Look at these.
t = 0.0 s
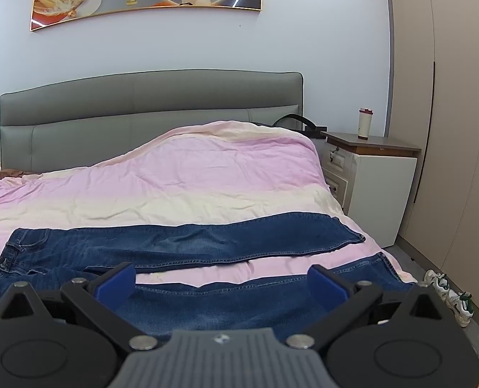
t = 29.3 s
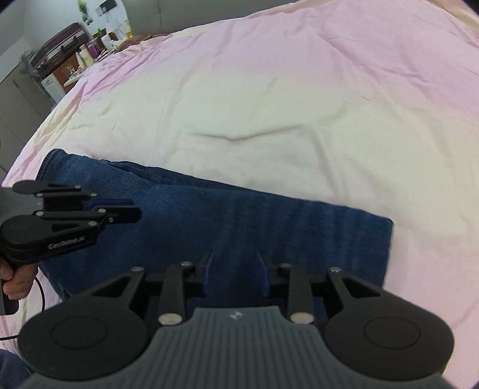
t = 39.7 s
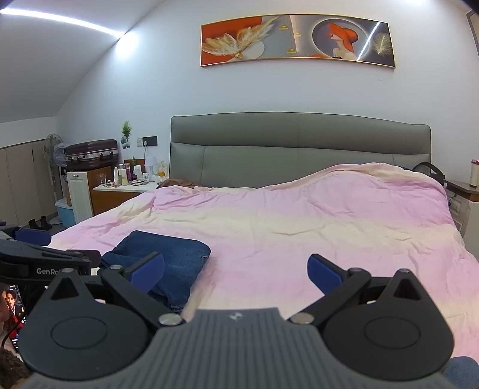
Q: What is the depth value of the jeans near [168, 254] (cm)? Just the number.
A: 56.8
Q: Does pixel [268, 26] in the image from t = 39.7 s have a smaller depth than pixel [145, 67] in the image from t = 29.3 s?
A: No.
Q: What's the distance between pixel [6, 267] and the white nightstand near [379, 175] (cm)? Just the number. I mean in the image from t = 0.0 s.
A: 177.0
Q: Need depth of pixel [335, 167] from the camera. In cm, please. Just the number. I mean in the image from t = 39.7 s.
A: 116.2
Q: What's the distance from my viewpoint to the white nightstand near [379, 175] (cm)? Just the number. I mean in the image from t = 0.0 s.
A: 144.0
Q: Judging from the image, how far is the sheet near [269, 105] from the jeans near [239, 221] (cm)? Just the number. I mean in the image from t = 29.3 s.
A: 19.1
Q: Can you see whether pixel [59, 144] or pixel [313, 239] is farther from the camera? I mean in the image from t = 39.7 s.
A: pixel [59, 144]
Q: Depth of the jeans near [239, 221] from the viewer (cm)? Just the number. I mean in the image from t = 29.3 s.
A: 20.6
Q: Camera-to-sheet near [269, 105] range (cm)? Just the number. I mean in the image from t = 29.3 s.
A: 30.1
